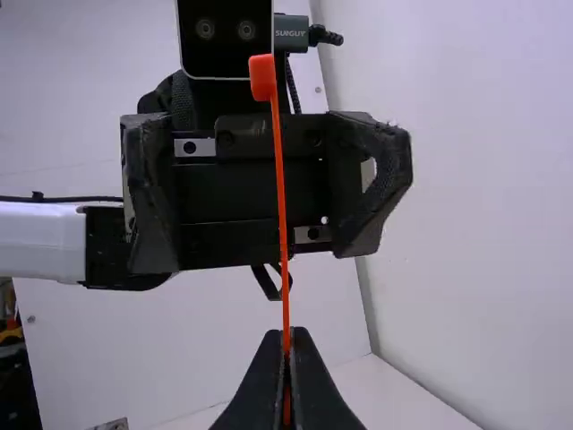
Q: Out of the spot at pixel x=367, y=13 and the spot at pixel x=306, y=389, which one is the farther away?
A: spot at pixel x=367, y=13
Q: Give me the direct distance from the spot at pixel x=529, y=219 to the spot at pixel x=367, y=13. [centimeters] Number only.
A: 54.0
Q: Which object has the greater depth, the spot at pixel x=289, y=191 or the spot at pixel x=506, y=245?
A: spot at pixel x=506, y=245
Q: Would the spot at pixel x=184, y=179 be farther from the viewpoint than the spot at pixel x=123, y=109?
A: No
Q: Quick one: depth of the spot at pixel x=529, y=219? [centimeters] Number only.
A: 47.9
